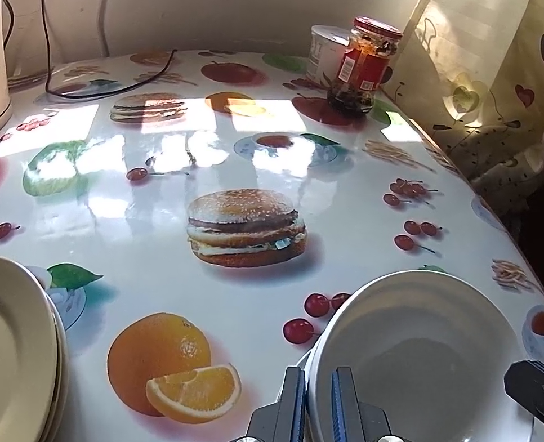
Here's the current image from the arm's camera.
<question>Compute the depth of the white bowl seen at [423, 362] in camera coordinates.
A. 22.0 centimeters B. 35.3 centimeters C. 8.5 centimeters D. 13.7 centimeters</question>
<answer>D</answer>
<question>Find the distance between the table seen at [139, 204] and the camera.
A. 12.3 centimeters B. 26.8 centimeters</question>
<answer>B</answer>
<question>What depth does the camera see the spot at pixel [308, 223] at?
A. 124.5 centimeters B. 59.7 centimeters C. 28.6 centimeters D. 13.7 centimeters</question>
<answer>C</answer>
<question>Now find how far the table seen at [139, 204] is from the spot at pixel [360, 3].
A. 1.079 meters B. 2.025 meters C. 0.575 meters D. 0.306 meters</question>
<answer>C</answer>
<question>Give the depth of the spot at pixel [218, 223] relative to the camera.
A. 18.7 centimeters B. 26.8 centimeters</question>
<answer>B</answer>
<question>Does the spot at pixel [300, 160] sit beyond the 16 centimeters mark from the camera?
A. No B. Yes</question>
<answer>B</answer>
